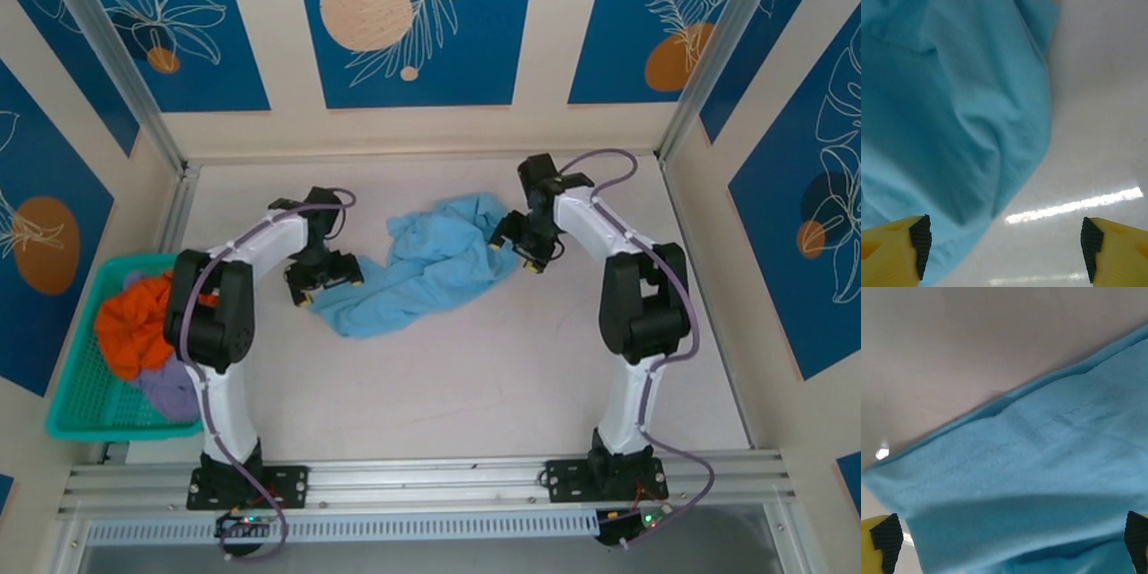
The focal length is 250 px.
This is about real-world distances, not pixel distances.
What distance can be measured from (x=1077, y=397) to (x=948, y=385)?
5.0 cm

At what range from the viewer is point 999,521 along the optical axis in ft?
0.396

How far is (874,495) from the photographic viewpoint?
11.5 centimetres

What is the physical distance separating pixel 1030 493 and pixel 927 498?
48mm

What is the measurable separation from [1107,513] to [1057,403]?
0.066 m

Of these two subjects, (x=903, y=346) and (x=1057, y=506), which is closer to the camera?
(x=903, y=346)

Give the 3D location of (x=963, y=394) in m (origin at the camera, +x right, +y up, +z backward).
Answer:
(-0.016, 0.014, -0.098)

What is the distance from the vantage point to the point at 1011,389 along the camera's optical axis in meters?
0.098

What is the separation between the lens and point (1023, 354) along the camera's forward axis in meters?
0.093

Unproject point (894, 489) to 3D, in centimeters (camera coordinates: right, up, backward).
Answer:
(-5.0, -2.7, -11.4)

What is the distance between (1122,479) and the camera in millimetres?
119

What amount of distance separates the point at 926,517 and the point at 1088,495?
7.9 cm

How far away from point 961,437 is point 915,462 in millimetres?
24

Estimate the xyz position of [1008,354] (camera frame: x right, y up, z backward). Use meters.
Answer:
(0.001, 0.027, -0.092)

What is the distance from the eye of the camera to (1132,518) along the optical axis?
0.088 meters

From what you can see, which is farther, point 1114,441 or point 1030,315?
point 1114,441

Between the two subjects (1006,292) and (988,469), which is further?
(988,469)

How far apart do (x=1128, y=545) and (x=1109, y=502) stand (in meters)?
0.034

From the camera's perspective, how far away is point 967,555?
11.4 cm

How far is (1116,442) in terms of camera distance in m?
0.110

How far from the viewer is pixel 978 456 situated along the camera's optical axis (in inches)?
4.30
